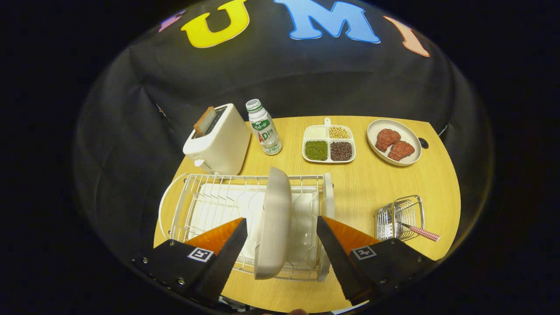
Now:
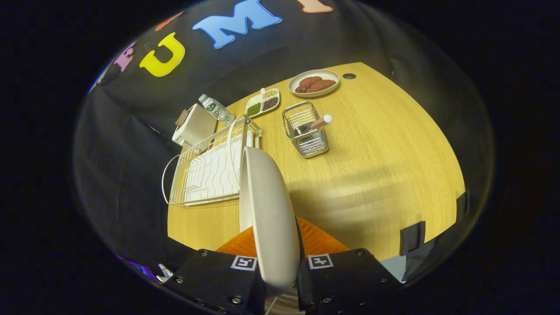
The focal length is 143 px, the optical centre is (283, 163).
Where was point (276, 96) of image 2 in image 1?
[350, 142]
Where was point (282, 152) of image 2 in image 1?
hidden
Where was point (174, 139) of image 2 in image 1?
[189, 151]
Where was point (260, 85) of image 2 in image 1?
[322, 109]
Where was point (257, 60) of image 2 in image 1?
[335, 77]
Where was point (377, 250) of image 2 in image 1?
out of view
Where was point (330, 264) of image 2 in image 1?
on the gripper
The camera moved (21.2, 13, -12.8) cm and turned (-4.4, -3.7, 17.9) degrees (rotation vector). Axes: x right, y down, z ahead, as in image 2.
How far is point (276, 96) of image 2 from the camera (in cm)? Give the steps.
Match in image 1: (350, 142)
Lens distortion: too large to triangulate
Estimated depth ≈ 49.5 cm
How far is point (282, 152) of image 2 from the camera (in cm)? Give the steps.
Match in image 1: hidden, so can't triangulate
Estimated depth ≈ 36.9 cm
